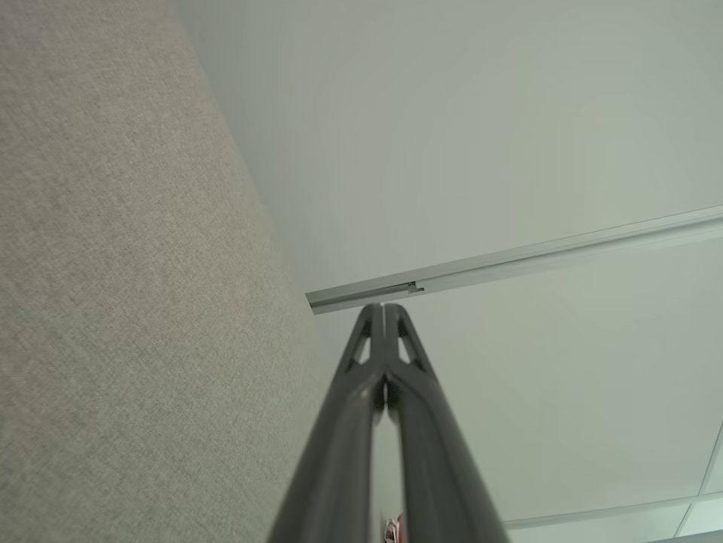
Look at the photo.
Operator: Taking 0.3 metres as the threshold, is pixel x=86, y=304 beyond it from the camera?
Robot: No
